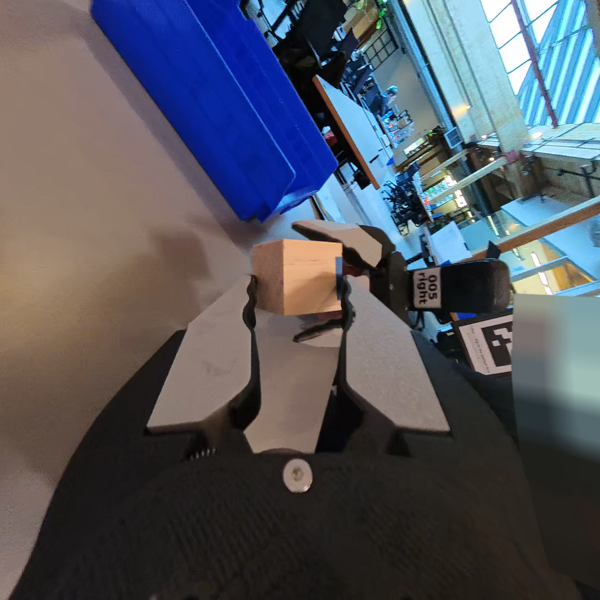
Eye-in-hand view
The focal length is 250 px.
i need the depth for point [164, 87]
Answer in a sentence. Point [164, 87] has a depth from the camera of 28.3 centimeters.
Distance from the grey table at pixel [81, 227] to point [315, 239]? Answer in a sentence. distance from point [315, 239] to the grey table at pixel [81, 227] is roughly 17.2 centimeters
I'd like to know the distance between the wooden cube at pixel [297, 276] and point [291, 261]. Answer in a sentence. The actual distance between the wooden cube at pixel [297, 276] and point [291, 261] is close to 0.8 centimeters.
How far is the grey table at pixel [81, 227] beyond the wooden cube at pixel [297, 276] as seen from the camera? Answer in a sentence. The additional distance from the camera to the grey table at pixel [81, 227], beyond the wooden cube at pixel [297, 276], is 5.7 centimeters.
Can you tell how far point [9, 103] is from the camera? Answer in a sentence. Point [9, 103] lies at roughly 18.1 centimeters from the camera.
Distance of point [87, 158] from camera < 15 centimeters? no
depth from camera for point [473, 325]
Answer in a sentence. From the lens, point [473, 325] is about 97.2 centimeters away.
